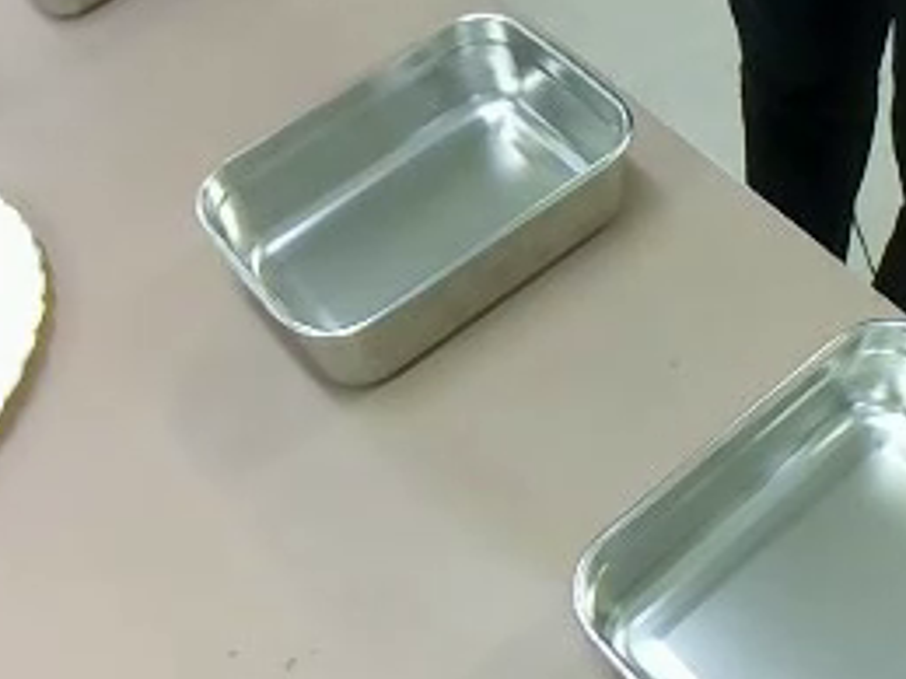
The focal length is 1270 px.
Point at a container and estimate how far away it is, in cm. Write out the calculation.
Location: (421, 194)
Endpoints: (260, 303), (589, 72)
Size in the image = √((589 − 260)² + (303 − 72)²) = 402 px
True size ≈ 19.0 cm
Distance from the camera = focal length × true size ÷ size in the image = 1270 × 19.0 ÷ 402 = 60.0 cm
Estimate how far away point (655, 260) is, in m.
0.59
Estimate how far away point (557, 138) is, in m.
0.61
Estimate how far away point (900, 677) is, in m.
0.48
